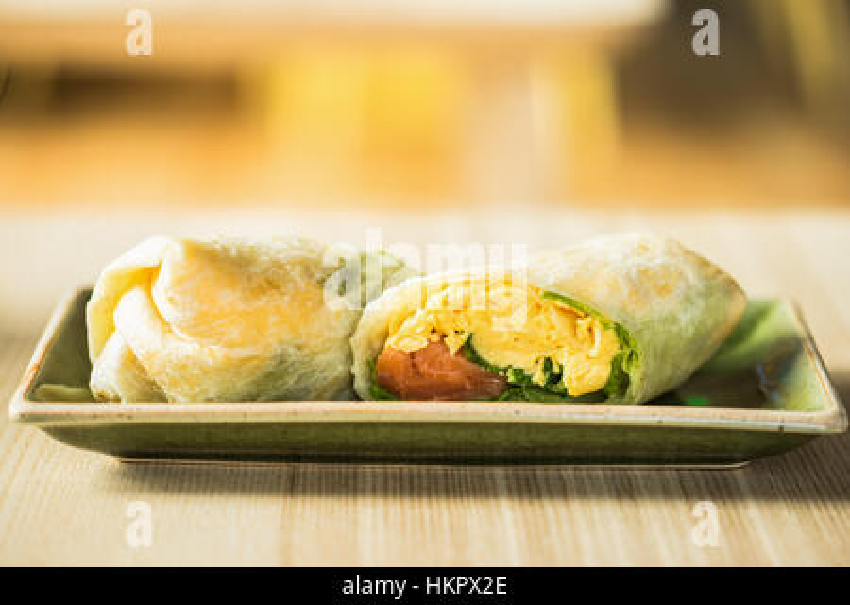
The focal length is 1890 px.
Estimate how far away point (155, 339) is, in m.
0.497
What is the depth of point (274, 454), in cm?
47.6
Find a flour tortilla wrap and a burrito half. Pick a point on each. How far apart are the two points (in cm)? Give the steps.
Flour tortilla wrap: pixel (609, 290), depth ≈ 50.6 cm
Burrito half: pixel (552, 326), depth ≈ 50.3 cm
Gap in the image plane ≈ 1.8 cm
Depth gap = 50.6 − 50.3 = 0.3 cm
Distance = √(gap in the image plane² + depth gap²) = √(1.8² + 0.3²) = 1.8 cm
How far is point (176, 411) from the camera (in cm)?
46.0
